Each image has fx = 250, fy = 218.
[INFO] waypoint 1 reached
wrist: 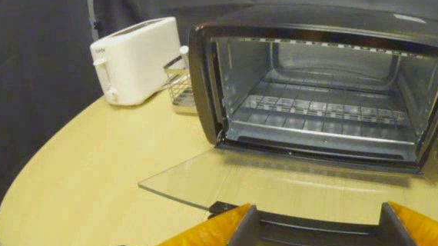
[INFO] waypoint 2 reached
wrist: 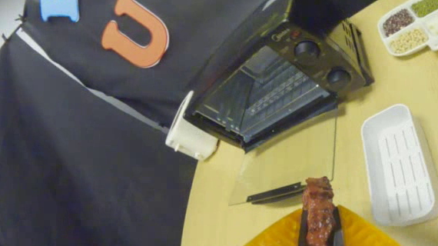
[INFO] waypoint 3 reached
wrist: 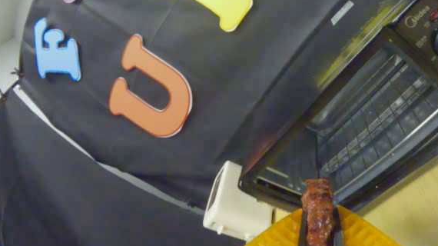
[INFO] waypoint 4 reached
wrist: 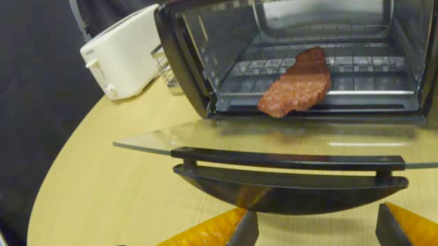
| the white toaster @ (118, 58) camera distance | 0.468 metres |
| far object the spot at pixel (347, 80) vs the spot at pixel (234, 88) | The spot at pixel (234, 88) |
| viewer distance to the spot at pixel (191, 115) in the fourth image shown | 0.409 metres |
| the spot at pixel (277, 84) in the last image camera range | 0.264 metres |
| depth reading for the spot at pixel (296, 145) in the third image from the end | 0.461 metres |
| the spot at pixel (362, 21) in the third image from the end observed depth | 0.504 metres |
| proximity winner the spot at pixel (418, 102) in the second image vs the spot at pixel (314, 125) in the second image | The spot at pixel (418, 102) in the second image |
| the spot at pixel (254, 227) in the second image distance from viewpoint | 0.435 metres |
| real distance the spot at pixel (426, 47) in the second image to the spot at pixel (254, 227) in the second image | 0.490 metres |
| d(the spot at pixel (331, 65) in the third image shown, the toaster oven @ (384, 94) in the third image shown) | 0.190 metres |
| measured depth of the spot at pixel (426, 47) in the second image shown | 0.276 metres |
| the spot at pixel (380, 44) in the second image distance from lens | 0.392 metres |
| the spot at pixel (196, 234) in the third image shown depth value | 0.756 metres |
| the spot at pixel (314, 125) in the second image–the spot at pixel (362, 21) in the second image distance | 0.355 metres |
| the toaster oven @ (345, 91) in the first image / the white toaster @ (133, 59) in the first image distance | 0.419 metres |
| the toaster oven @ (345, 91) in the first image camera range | 0.377 metres |
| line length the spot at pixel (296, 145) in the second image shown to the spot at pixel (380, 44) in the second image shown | 0.295 metres |
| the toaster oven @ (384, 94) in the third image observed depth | 0.340 metres |
